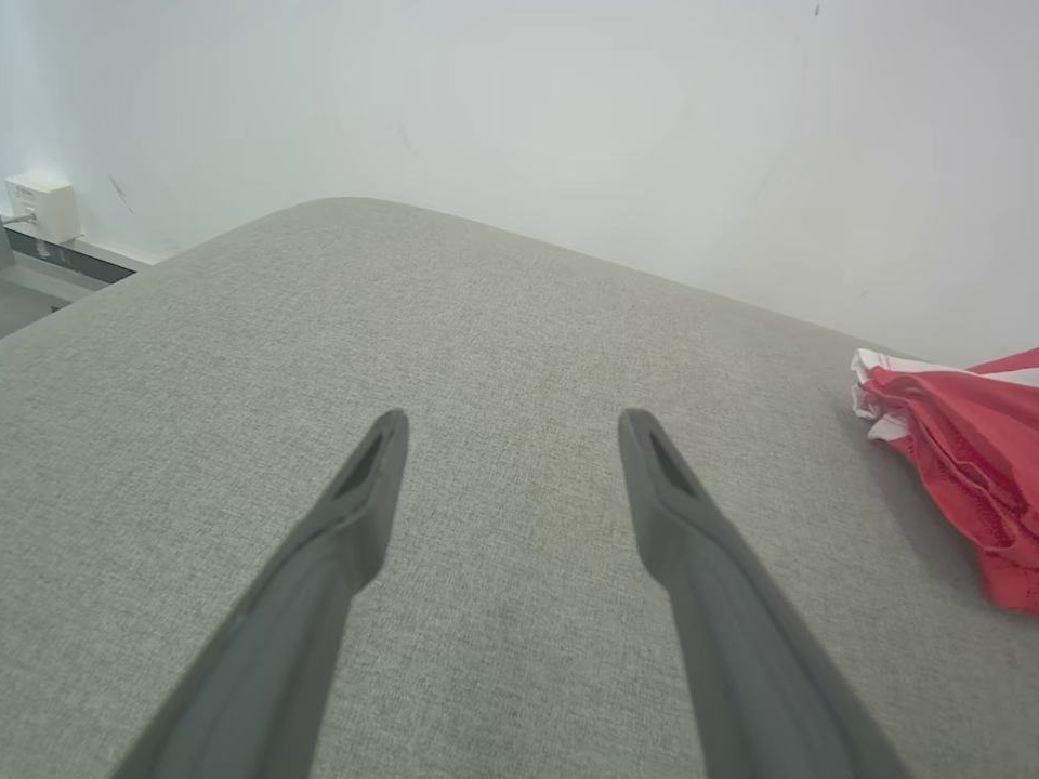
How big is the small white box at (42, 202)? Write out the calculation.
Real span ≈ 10.3 cm
Edge pixels: (36, 174), (51, 241)
Span in pixels = √((51 - 36)² + (241 - 174)²) = 69 px
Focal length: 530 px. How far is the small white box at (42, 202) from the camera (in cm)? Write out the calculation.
Depth = focal length × real span / span in pixels = 530 × 10.3 / 69 = 79.1 cm
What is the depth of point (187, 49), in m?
0.640
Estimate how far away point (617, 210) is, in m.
0.628
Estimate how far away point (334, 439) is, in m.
0.239
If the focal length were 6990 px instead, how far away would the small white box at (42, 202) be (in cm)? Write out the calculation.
Depth = focal length × real span / span in pixels = 6990 × 10.3 / 69 = 1043.4 cm
